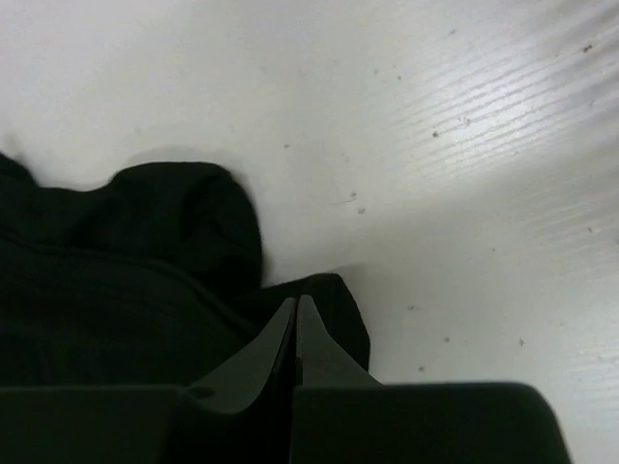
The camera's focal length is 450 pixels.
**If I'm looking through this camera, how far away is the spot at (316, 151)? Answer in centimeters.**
21.3

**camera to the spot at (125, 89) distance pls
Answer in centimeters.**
25.2

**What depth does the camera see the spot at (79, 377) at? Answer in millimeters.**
270

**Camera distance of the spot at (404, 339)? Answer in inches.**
8.2

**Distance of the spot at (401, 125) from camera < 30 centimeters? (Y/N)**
Y

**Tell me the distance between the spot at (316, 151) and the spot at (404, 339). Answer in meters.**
0.098

